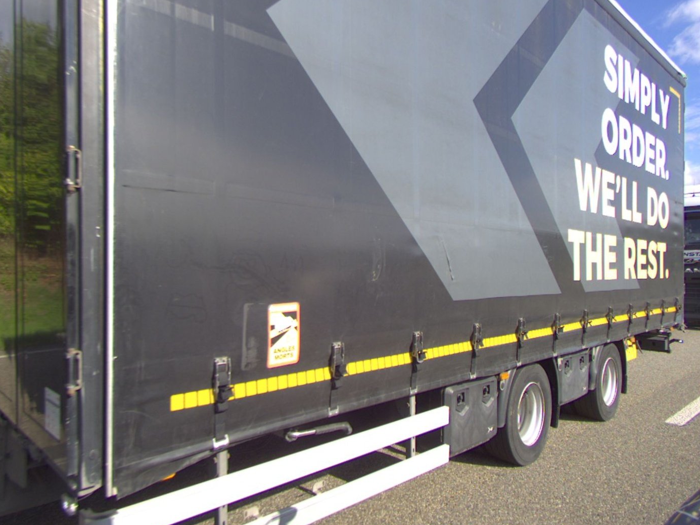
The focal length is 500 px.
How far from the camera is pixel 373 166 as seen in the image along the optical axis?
248 cm

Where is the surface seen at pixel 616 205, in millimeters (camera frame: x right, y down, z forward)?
(2487, -513, 5077)

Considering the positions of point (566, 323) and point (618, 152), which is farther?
point (618, 152)

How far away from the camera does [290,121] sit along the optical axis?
6.61 feet

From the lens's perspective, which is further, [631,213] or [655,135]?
[655,135]

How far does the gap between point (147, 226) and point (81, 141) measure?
33cm

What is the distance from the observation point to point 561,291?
4089mm

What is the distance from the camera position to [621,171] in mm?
5335

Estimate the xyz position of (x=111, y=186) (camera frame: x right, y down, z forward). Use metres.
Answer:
(-0.74, -0.23, 1.48)

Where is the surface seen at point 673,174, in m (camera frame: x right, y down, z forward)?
(3.81, -1.02, 6.49)

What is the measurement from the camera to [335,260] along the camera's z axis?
2.23 m

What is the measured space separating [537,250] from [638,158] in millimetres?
2570

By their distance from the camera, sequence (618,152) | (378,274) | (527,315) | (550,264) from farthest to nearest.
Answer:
(618,152), (550,264), (527,315), (378,274)

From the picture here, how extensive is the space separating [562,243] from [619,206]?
4.78ft

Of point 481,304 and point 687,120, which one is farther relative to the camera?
point 687,120

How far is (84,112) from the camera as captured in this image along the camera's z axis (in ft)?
4.83

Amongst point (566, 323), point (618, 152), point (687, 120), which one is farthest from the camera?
point (687, 120)

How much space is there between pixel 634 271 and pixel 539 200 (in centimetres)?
226

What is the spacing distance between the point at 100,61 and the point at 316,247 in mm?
1095

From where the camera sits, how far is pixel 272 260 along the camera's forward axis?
199 cm

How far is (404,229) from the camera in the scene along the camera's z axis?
8.48 ft

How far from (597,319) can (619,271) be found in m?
0.56

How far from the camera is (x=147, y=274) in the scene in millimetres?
1606
